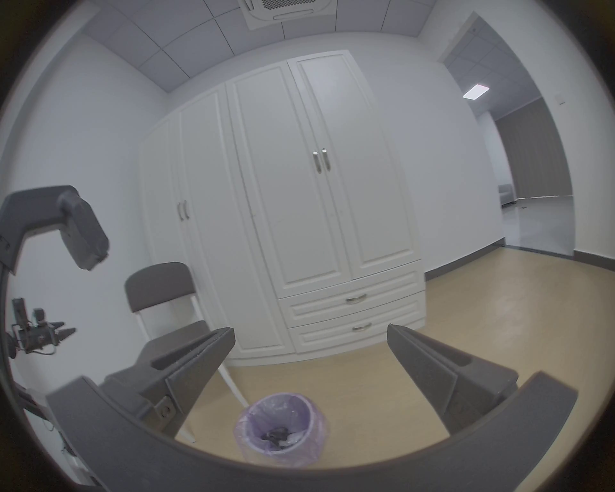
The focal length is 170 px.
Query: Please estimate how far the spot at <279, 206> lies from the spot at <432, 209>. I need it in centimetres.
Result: 133.5 centimeters.
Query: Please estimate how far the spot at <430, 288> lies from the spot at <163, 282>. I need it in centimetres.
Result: 189.8 centimeters.
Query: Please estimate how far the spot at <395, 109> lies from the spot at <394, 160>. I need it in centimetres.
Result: 90.2 centimeters.
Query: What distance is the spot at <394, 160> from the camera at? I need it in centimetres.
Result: 71.8 centimeters.
